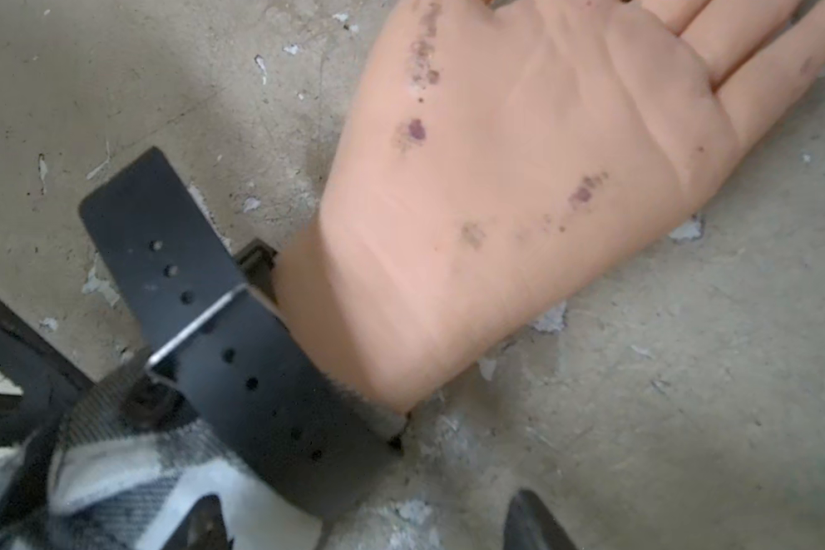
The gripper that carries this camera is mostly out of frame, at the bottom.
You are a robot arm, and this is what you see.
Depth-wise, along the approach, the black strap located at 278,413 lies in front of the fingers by 0.5 inches.
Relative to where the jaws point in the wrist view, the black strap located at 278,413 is 0.4 inches up.
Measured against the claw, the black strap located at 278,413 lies left.
